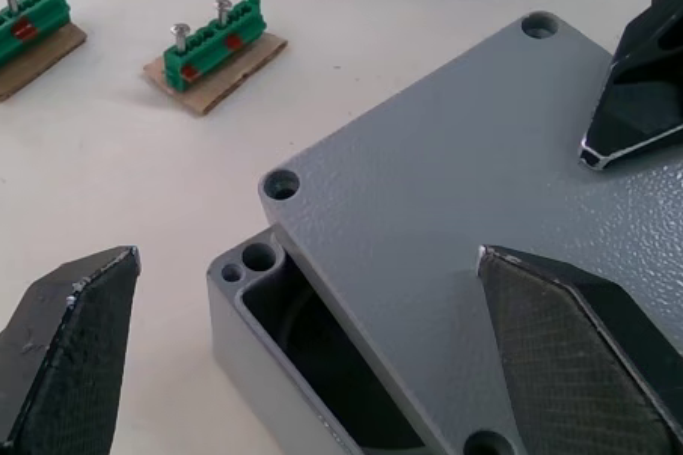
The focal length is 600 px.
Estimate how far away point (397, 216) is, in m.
0.117
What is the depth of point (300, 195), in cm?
12.0
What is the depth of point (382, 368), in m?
0.104
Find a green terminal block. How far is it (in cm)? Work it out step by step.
Position in the image: (213, 45)
Edge pixels: (205, 27), (227, 58)
Apparent span = sqrt((227 - 205)^2 + (58 - 27)^2) = 38 px
Actual span ≈ 1.3 cm
Distance = focal length * actual span / apparent span = 600 * 1.3 / 38 = 20.5 cm
